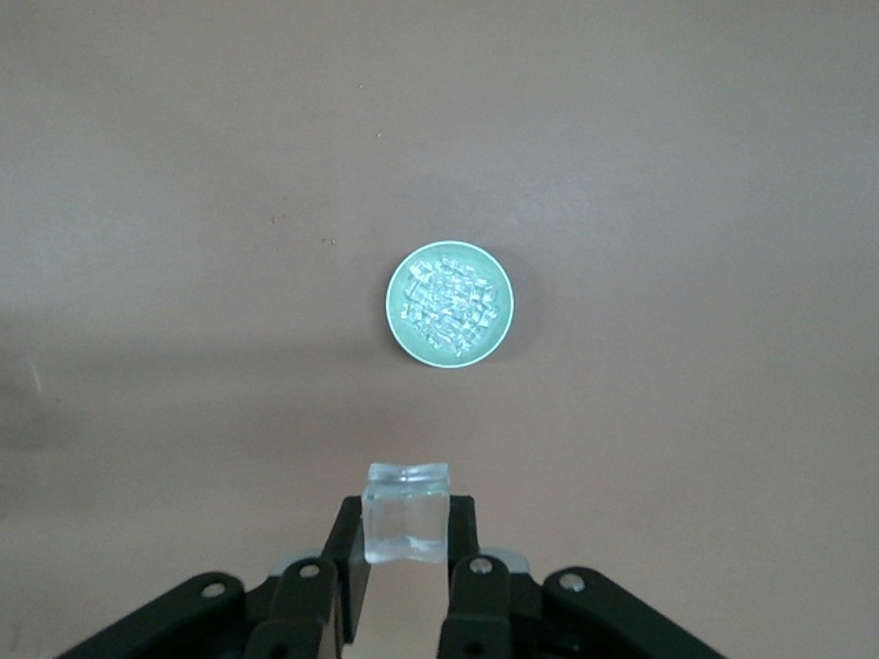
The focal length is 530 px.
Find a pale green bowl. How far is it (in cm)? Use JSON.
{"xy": [449, 304], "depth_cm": 58.8}
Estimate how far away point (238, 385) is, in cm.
62.5
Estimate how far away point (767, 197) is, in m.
0.598
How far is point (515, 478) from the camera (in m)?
0.642
